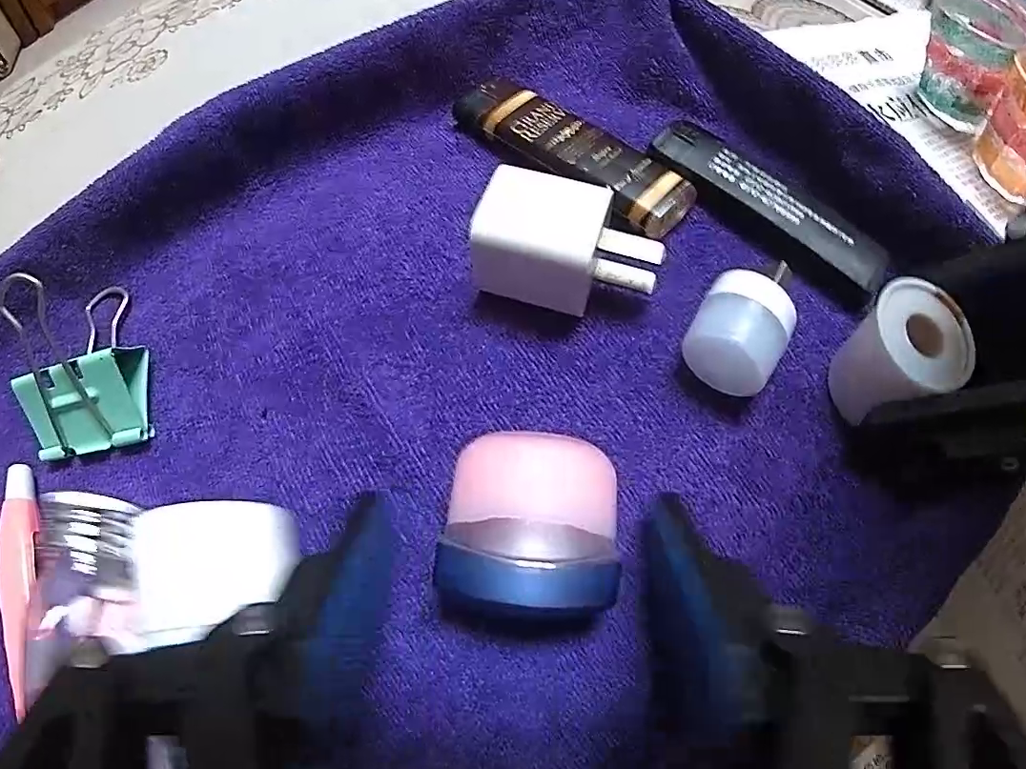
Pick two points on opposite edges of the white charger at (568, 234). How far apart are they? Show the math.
Physical size ≈ 3.1 cm
Opposite edges: (550, 308), (581, 182)
Size in pixels = √((581 − 550)² + (308 − 182)²) = 130 px
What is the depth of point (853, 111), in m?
0.143
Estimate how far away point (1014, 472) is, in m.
0.096
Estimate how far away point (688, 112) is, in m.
0.181
